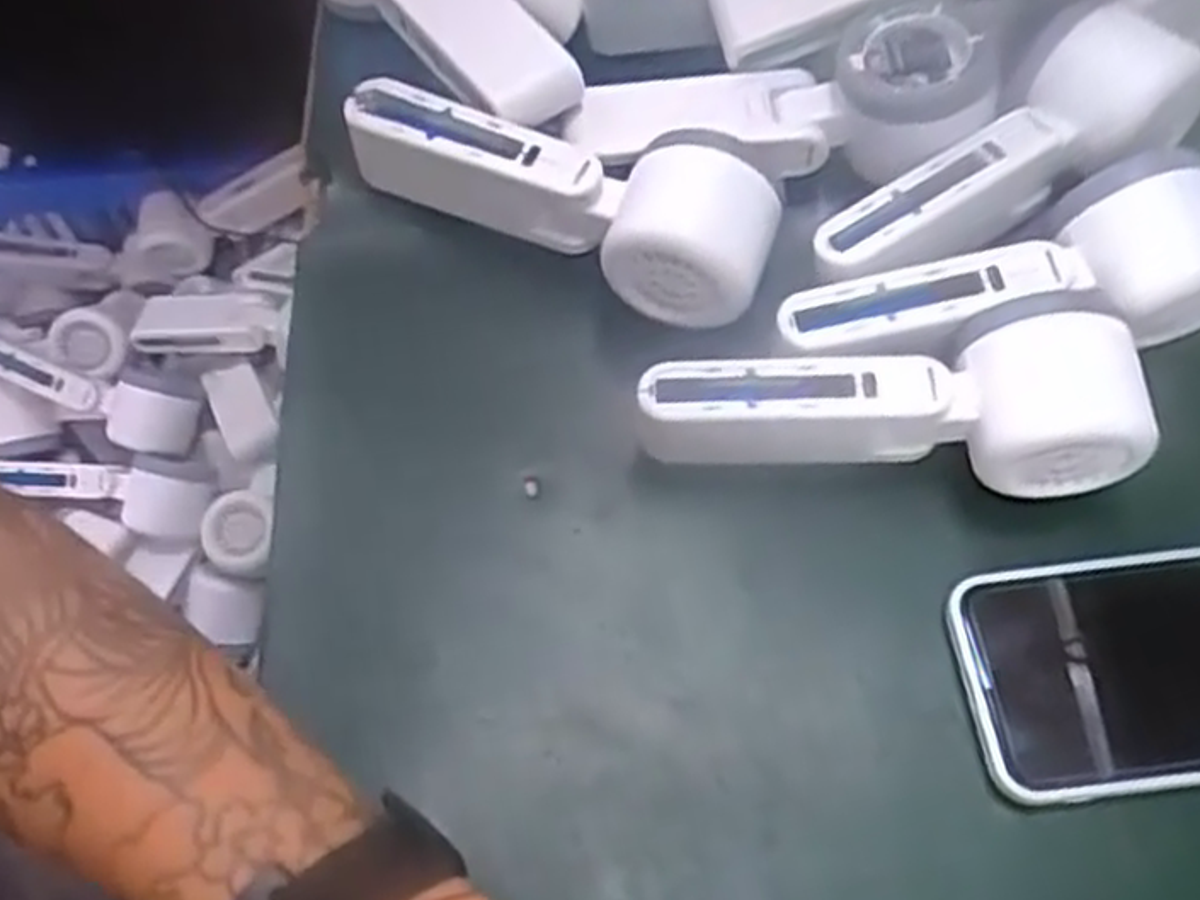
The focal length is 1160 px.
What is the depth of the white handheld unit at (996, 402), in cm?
39.5
